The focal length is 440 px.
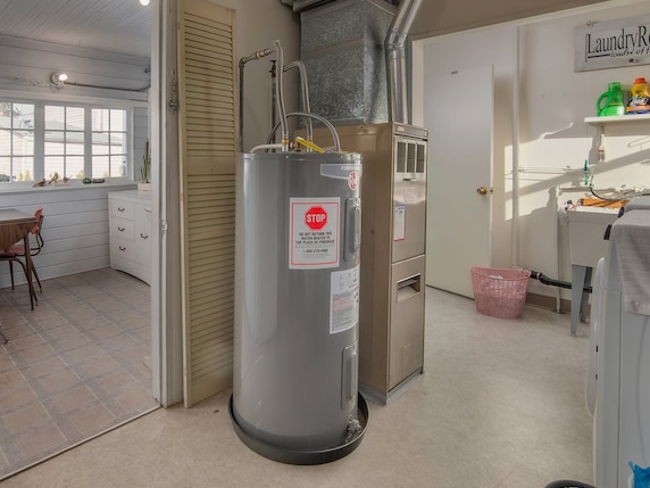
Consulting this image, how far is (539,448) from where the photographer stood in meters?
1.94

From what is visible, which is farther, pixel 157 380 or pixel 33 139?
pixel 33 139

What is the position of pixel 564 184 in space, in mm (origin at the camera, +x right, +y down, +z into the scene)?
(2027, -502, 3644)

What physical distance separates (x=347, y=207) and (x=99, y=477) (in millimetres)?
1464

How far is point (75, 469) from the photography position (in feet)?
5.99

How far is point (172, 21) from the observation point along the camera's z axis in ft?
6.67

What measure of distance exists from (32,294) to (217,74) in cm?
289

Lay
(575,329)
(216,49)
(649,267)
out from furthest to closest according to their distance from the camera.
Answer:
(575,329)
(216,49)
(649,267)

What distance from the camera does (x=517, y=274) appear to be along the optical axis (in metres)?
3.71

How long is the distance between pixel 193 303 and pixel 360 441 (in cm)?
104

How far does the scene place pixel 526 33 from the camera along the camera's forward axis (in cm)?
371

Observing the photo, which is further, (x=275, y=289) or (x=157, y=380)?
(x=157, y=380)

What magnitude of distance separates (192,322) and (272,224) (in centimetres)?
81

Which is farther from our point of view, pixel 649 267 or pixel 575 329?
pixel 575 329

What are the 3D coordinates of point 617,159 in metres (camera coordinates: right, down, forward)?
(2.31, -0.66, 3.37)

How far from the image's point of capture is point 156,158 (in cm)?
214

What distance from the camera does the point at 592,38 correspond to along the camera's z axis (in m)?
3.36

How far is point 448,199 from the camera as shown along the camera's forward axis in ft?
13.9

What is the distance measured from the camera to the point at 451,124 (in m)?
4.13

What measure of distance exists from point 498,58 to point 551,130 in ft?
2.73

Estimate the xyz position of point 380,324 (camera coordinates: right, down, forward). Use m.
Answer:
(0.29, 0.42, 2.29)

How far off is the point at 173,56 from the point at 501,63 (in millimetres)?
3039

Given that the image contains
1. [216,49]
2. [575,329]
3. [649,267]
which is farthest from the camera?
[575,329]
